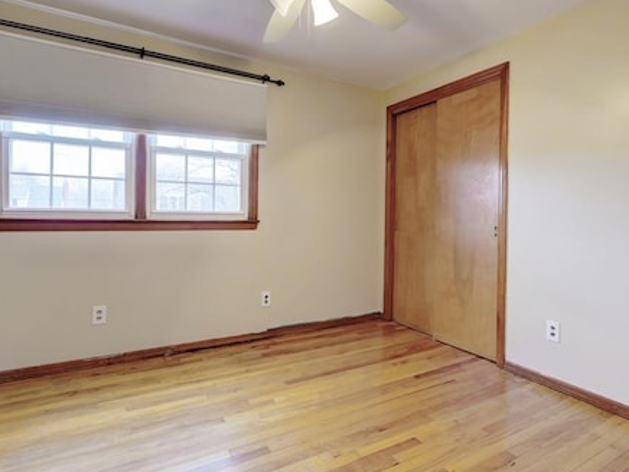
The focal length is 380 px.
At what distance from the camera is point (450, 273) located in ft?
10.1

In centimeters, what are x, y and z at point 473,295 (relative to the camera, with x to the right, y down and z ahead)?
(124, 45, 286)

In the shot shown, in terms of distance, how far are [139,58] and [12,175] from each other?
3.62ft

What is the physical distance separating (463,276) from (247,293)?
1.77 m

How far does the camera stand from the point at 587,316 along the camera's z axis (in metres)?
2.11

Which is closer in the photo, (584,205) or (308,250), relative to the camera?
(584,205)

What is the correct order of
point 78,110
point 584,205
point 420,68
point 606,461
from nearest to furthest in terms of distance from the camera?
point 606,461 → point 584,205 → point 78,110 → point 420,68

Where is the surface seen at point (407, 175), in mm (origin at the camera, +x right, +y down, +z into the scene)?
(907, -589, 3563)

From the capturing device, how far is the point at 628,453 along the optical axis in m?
1.64

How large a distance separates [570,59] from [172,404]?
121 inches

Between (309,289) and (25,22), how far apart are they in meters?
2.73

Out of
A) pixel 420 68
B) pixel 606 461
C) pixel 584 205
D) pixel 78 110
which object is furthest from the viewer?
pixel 420 68

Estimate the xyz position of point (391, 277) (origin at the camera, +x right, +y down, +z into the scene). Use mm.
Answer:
(795, 416, 3803)

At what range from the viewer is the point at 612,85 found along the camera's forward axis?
6.40 feet

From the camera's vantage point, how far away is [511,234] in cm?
254

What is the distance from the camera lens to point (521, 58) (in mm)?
2419

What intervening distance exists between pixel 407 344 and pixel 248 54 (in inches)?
105

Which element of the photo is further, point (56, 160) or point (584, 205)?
point (56, 160)

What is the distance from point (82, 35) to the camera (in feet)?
8.37

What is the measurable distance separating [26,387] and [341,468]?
1987 mm

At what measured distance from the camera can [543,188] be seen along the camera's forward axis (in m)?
2.33

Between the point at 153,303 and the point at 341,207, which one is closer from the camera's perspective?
the point at 153,303

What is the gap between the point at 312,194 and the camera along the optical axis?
3.47 meters
